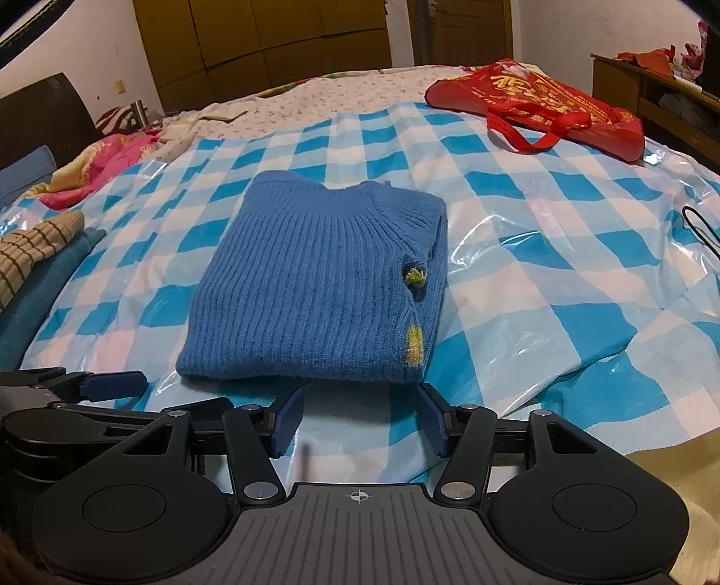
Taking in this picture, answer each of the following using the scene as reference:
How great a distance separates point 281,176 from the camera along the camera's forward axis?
0.328 meters

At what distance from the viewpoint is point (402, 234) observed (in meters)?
0.229

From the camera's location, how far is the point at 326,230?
0.813ft

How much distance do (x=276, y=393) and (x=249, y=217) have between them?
157mm

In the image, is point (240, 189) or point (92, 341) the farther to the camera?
point (240, 189)

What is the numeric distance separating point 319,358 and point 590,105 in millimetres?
797

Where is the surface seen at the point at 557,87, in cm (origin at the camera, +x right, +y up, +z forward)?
(44.1, 50.0, 53.4)

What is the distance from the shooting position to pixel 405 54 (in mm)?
2057

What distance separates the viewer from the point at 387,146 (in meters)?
0.444

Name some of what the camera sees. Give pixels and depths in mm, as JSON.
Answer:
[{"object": "folded sweater", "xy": [315, 293], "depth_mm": 200}]

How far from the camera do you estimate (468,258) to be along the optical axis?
0.840 ft

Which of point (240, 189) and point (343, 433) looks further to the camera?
point (240, 189)

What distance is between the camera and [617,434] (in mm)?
87

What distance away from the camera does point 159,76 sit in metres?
1.623

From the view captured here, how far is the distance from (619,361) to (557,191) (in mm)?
252

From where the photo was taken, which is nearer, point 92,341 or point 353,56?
point 92,341

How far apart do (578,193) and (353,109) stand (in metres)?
0.544

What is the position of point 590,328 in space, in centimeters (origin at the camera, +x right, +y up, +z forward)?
(12.7, -1.0, 15.5)
